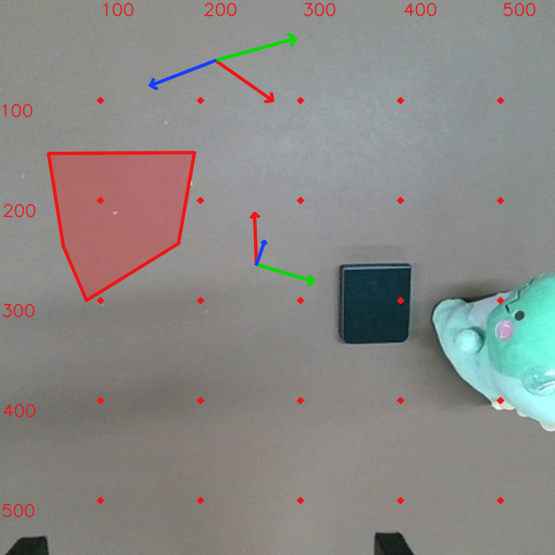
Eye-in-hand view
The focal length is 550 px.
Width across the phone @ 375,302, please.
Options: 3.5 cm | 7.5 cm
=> 7.5 cm
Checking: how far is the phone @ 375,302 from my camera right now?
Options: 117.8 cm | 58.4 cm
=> 58.4 cm
